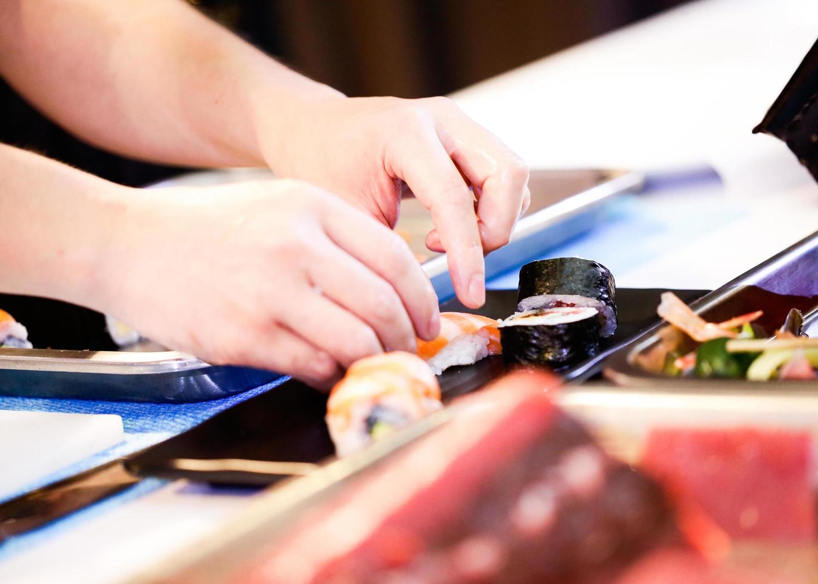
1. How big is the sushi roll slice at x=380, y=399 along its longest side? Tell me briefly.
It's 0.046 m long.
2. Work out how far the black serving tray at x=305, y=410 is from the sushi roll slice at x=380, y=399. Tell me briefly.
Roughly 0.078 m.
